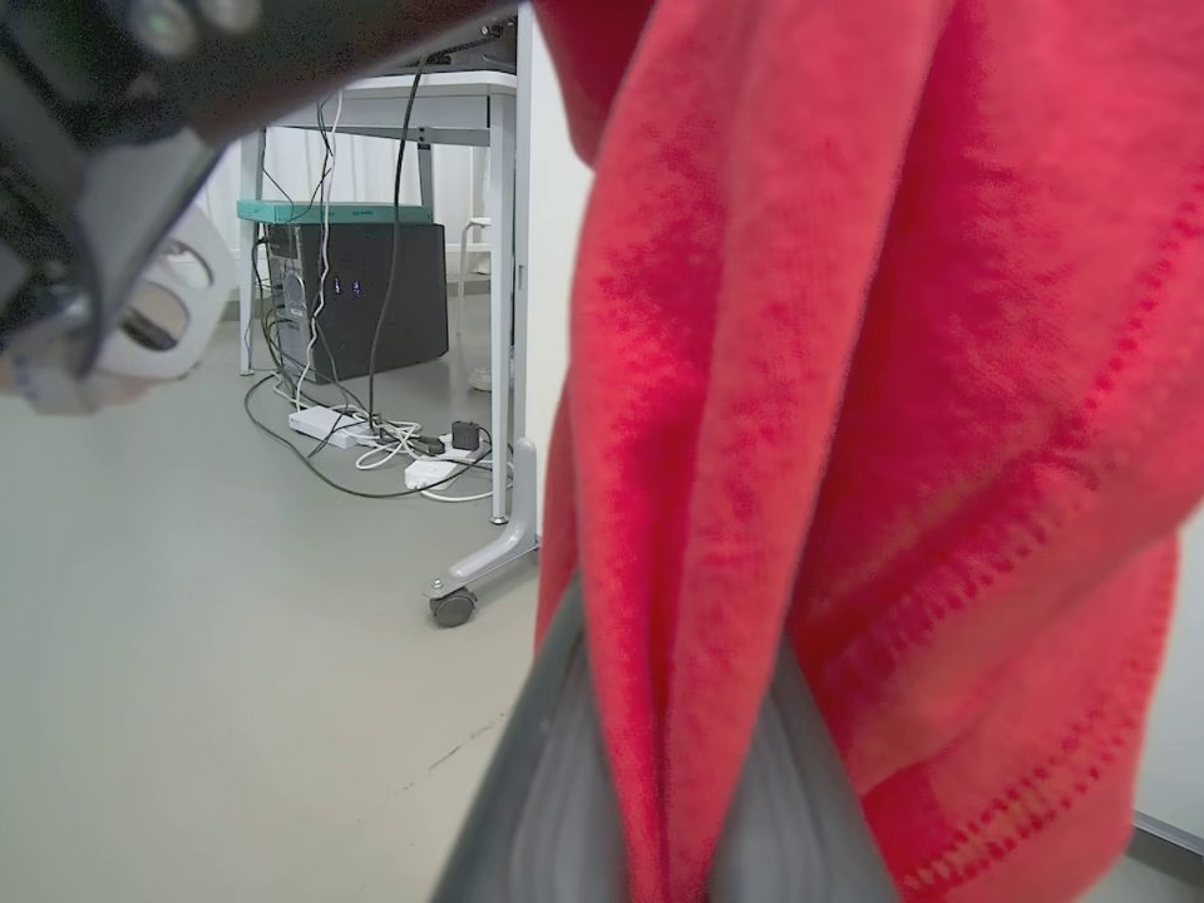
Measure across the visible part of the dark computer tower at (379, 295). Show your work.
Real size: about 58.2 cm
Endpoints: (275, 305), (445, 289)
Size in pixels = sqrt((445 - 275)^2 + (305 - 289)^2) = 171 px
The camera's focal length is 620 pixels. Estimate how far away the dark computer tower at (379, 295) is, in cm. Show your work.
Depth = focal length * real size / size in pixels = 620 * 58.2 / 171 = 211.0 cm
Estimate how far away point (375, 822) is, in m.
0.63
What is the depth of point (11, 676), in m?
0.75
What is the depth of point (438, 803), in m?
0.66
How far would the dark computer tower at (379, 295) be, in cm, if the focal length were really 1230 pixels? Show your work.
Depth = focal length * real size / size in pixels = 1230 * 58.2 / 171 = 418.6 cm
